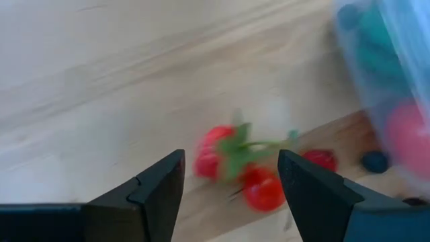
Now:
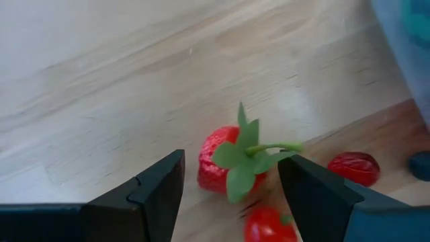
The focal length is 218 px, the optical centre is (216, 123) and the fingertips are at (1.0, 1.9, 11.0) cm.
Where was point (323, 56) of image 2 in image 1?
[298, 72]
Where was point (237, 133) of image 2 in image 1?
[231, 132]
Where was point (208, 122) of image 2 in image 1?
[205, 121]
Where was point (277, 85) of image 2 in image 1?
[262, 93]
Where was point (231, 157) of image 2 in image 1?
[225, 148]
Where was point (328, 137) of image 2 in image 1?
[300, 137]
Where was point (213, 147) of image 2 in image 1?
[209, 142]
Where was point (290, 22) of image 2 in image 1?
[273, 43]
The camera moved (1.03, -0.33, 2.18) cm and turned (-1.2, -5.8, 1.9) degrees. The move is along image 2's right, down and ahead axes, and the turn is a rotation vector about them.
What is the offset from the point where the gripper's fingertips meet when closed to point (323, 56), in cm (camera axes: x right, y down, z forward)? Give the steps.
In image 1: (298, 72)
Lens distortion: small
Corrected for the turn = (298, 72) rotated by (1.2, 5.8, -1.9) degrees = (323, 62)
Shift in y = 62 - 56 = 6 px, too small to triangulate
Depth by eye ≈ 11.5 cm
Right of the camera = (x - centre x) × depth / focal length = (323 - 216) × 11.5 / 218 = 5.6 cm
Down from the camera = (y - centre y) × depth / focal length = (56 - 123) × 11.5 / 218 = -3.5 cm
From the fingertips = (right, down, depth) - fingertips = (5.6, -3.5, 11.5) - (1.0, 1.9, 11.0) = (4.6, -5.4, 0.5) cm
Between the fingers? no
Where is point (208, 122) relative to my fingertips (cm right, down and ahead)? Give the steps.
In image 1: (205, 121)
Lens distortion: small
Corrected for the turn = (205, 121) rotated by (1.2, 5.8, -1.9) degrees = (227, 116)
Shift in x = 227 - 208 = 19 px
Pixels from centre = 227 - 216 = 11 px
Depth = (focal length × move right - pixels from centre × move ahead) / shift = (218 × 1.03 - 11 × 2.18) / 19 = (224.54 - 23.98) / 19 = 200.56 / 19 = 10.6 cm
Right of the camera = (x - centre x) × depth / focal length = (208 - 216) × 10.6 / 218 = -0.4 cm
Down from the camera = (y - centre y) × depth / focal length = (122 - 123) × 10.6 / 218 = 0.0 cm
From the fingertips = (right, down, depth) - fingertips = (-0.4, 0.0, 10.6) - (1.0, 1.9, 11.0) = (-1.4, -1.9, -0.4) cm
Between the fingers? no
